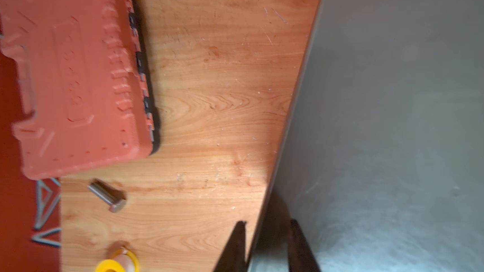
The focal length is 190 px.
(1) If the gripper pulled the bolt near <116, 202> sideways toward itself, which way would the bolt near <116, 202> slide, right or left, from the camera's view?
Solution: right
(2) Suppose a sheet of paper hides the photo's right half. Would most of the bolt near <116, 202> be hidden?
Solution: no
